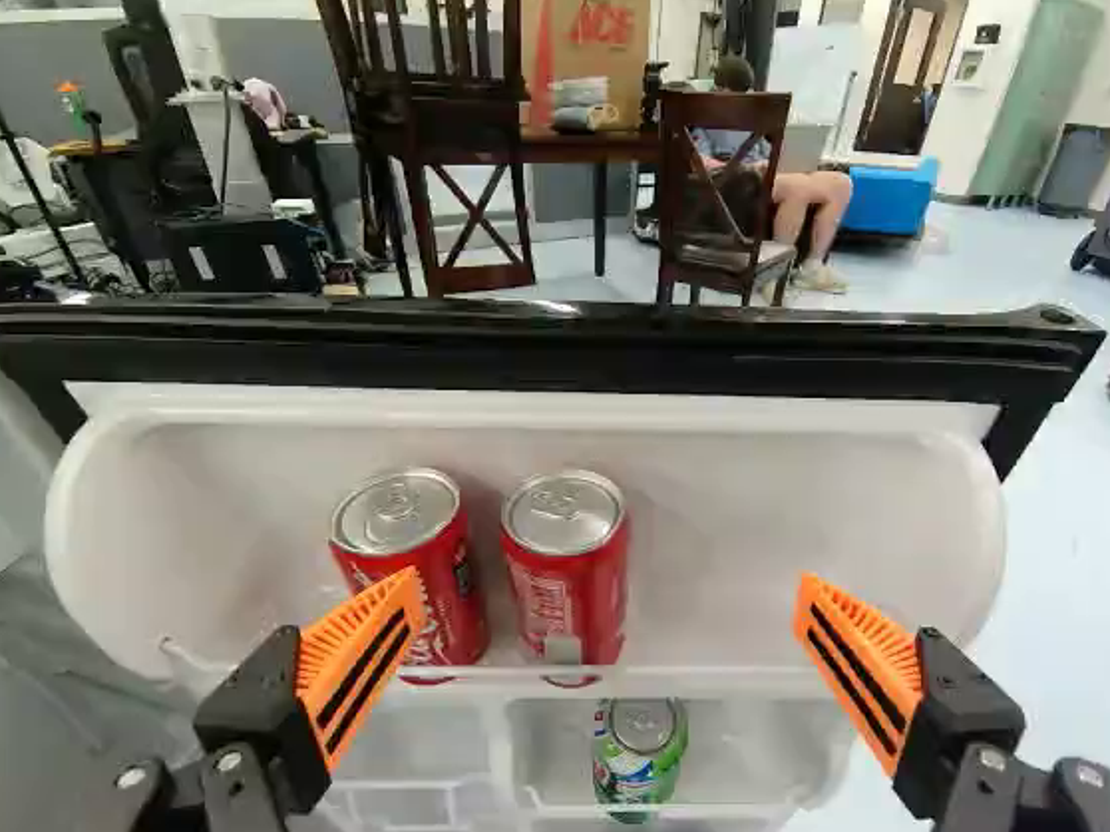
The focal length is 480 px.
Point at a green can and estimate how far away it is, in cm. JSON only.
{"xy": [641, 735], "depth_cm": 30.9}
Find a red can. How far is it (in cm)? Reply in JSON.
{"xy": [565, 526], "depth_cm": 19.8}
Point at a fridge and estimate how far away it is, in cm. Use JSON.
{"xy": [774, 442], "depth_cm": 21.5}
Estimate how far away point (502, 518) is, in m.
0.198
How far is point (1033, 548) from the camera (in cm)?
122.4
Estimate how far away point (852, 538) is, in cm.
23.7
